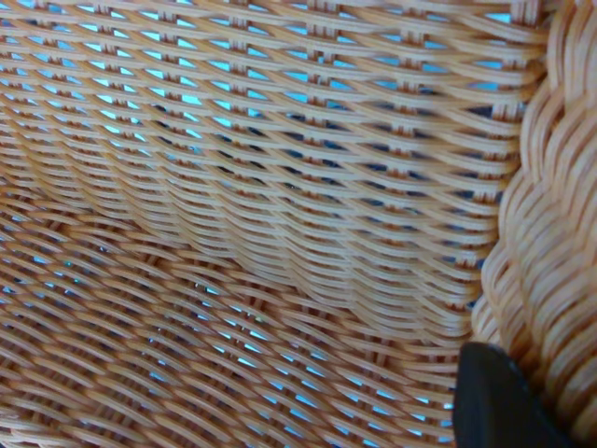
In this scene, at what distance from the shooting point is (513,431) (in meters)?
0.089

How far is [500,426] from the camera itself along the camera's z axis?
3.57 inches

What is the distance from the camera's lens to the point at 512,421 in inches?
3.61

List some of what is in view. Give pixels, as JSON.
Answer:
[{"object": "woven wall", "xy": [242, 214]}]

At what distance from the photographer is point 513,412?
0.094 m

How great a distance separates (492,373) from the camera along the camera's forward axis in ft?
0.349
